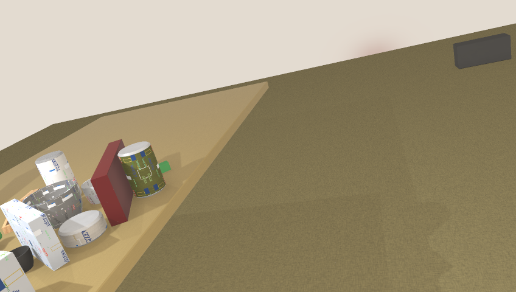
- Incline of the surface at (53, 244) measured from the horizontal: 90 deg
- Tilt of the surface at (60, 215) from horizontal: 77 deg
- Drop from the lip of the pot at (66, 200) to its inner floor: 6.2 centimetres
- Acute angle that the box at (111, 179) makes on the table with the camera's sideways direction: 77 deg
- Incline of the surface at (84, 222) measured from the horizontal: 1 deg
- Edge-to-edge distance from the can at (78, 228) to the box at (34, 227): 1.6 centimetres
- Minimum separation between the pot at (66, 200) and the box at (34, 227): 1.9 centimetres
